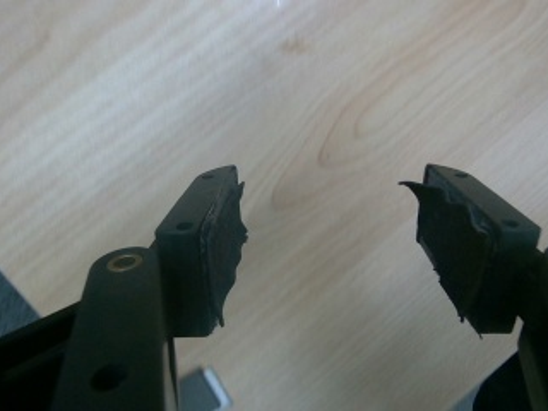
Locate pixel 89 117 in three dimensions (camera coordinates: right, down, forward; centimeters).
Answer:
(-8.7, -4.2, 18.5)

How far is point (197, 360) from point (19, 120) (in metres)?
0.142

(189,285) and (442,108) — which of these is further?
(442,108)

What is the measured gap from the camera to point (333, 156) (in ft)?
0.580

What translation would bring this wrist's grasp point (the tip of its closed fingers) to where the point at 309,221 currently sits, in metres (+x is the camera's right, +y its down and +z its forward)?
(0.003, 0.012, 0.070)

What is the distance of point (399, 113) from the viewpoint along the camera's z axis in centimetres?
17.5

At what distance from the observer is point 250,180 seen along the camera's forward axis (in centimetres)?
17.9

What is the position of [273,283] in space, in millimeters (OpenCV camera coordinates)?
(0, 37, 178)

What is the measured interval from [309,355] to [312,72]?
0.445ft

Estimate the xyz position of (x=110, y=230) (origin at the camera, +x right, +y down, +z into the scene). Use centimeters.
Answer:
(-7.7, 1.2, 18.3)

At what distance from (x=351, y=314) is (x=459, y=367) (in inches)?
2.32

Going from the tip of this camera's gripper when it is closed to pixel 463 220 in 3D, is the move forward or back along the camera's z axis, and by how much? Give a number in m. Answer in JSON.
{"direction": "back", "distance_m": 0.024}

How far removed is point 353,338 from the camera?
175 millimetres

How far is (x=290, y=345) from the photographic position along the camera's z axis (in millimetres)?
177

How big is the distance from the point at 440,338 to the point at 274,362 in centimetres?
8.1

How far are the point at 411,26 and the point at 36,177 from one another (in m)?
0.194

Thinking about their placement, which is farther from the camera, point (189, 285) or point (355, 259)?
point (355, 259)

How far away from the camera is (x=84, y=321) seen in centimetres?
6.3

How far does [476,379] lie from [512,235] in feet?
0.450

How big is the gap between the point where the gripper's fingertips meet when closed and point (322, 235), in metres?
0.073

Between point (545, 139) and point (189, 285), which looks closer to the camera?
point (189, 285)

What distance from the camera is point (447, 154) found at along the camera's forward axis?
17.3 centimetres

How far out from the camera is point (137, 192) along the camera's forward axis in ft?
0.600

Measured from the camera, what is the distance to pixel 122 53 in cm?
18.4

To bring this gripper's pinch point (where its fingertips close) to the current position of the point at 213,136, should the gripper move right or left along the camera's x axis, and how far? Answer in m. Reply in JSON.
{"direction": "left", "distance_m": 0.043}
